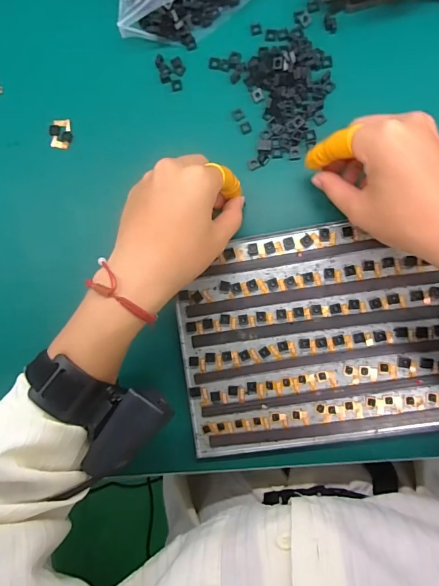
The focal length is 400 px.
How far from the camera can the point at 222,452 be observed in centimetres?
33.3

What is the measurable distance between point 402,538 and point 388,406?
110 mm

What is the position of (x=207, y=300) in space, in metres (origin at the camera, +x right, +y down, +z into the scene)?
(-0.010, 0.007, 0.348)

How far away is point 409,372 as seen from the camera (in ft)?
1.047

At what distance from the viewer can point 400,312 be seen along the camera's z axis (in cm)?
32.6

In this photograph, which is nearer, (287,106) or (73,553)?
(287,106)

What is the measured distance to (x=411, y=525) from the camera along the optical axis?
23.9cm

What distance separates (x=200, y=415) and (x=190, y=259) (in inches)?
5.59

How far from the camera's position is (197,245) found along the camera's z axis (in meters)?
0.282

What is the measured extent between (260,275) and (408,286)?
12.2cm

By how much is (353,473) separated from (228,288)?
8.13 inches

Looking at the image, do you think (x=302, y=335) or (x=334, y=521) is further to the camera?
(x=302, y=335)

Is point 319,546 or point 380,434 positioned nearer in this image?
point 319,546

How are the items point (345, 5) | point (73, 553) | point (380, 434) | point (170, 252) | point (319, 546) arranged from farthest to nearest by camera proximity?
point (73, 553) > point (345, 5) > point (380, 434) > point (170, 252) > point (319, 546)

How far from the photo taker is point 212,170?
277mm

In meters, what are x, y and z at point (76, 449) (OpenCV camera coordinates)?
(-0.100, 0.109, 0.274)

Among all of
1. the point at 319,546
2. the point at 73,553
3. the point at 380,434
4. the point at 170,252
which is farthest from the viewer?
the point at 73,553

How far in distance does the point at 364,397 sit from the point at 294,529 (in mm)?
132

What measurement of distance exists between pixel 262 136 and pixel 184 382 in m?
0.222

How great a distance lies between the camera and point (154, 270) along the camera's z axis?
10.44 inches

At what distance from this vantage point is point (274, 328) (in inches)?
13.29

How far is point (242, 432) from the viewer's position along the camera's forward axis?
1.094 feet

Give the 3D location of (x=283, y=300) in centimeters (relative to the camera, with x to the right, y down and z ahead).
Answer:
(5.5, 0.7, 34.0)
